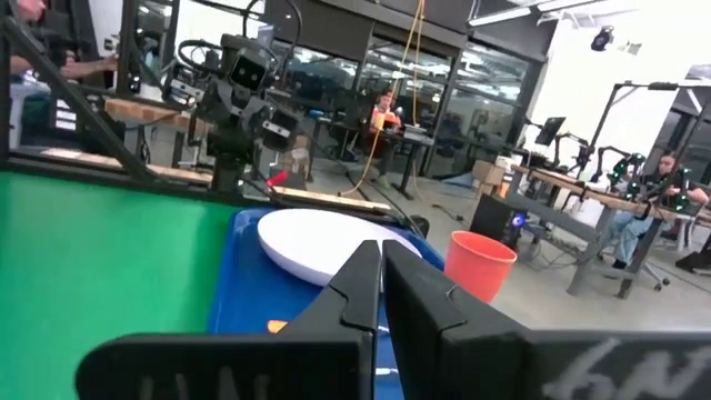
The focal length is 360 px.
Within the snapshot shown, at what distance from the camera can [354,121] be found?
3747 mm

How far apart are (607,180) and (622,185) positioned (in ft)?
0.81

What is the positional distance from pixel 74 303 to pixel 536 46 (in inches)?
215.74

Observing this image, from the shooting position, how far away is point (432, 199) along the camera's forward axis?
425.3cm

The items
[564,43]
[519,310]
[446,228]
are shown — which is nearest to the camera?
[519,310]

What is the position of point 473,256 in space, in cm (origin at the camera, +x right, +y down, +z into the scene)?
(13.8, 6.8, 42.2)

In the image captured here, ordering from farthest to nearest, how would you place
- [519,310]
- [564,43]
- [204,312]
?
[564,43], [519,310], [204,312]

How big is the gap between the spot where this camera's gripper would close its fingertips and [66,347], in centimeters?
31.2

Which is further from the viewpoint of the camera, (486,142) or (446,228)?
(486,142)

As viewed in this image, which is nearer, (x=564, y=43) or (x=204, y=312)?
(x=204, y=312)

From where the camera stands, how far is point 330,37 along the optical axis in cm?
421.8

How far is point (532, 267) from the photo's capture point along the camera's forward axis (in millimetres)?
3033

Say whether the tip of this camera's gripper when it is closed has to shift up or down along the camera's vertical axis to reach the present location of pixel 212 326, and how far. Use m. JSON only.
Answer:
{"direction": "down", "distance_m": 0.095}

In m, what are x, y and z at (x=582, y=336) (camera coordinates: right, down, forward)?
(0.023, 0.014, 0.037)

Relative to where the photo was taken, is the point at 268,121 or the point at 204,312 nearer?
the point at 204,312

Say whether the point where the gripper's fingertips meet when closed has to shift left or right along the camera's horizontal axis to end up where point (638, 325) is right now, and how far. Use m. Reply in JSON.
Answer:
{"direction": "right", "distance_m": 1.933}

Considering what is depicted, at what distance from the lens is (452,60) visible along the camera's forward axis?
15.090 ft

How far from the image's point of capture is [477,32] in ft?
14.93

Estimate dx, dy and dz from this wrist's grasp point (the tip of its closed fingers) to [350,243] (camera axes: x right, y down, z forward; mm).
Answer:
(-18, 59, 503)

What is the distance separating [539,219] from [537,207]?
0.26 m

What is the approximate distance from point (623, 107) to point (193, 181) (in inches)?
161.88

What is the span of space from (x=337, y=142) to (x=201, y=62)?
11.809ft

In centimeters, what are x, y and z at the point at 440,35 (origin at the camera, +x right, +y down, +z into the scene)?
(105.7, -201.0, 445.9)

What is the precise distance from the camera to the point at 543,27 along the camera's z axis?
181.77 inches

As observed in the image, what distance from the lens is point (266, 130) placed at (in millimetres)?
521

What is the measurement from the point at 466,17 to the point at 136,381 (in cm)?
513.9

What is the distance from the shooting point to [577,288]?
2696 mm
